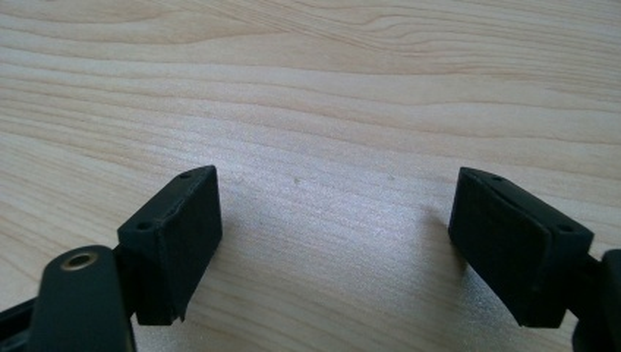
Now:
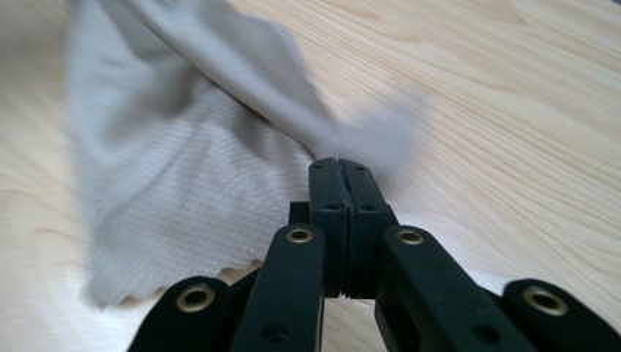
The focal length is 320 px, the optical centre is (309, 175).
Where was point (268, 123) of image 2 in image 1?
out of view
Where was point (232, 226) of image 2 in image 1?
out of view
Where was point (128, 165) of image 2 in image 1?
out of view
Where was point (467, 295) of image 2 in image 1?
on the gripper
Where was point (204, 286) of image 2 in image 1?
on the gripper
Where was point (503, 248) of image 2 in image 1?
[242, 17]
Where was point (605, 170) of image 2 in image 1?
out of view
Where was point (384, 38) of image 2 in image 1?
out of view
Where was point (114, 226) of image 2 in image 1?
out of view
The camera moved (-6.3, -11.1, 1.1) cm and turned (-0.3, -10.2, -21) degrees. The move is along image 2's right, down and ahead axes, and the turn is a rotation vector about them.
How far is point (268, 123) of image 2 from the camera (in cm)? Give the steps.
In image 1: out of view, so can't triangulate
Estimated depth ≈ 17.0 cm
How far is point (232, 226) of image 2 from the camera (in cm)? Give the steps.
In image 1: out of view, so can't triangulate
Estimated depth ≈ 12.6 cm
